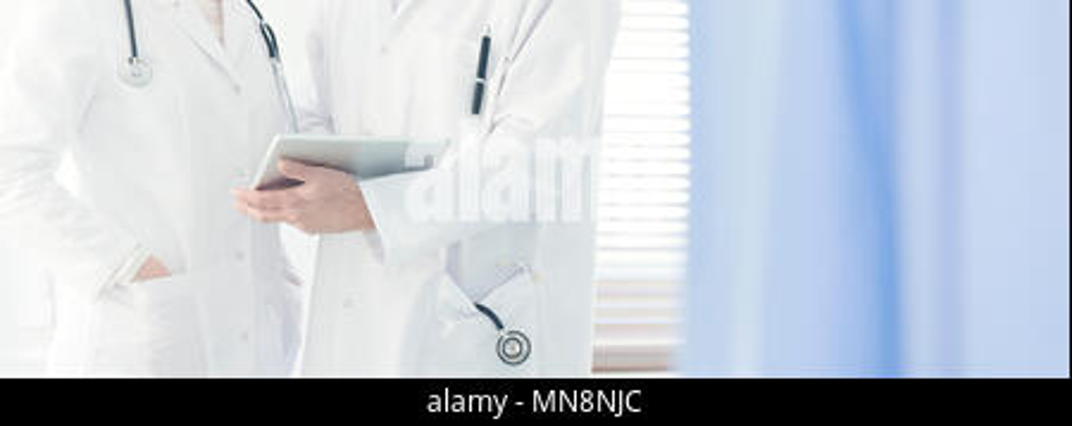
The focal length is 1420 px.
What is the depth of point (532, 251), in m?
1.891
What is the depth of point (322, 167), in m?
1.744
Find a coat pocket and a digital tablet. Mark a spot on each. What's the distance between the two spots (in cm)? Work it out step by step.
Coat pocket: pixel (482, 334), depth ≈ 183.1 cm
Digital tablet: pixel (346, 158), depth ≈ 173.7 cm
Gap across the image ≈ 27.7 cm
Depth gap = 183.1 - 173.7 = 9.4 cm
Distance = √(gap across the image² + depth gap²) = √(27.7² + 9.4²) = 29.3 cm
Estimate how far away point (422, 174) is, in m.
1.764
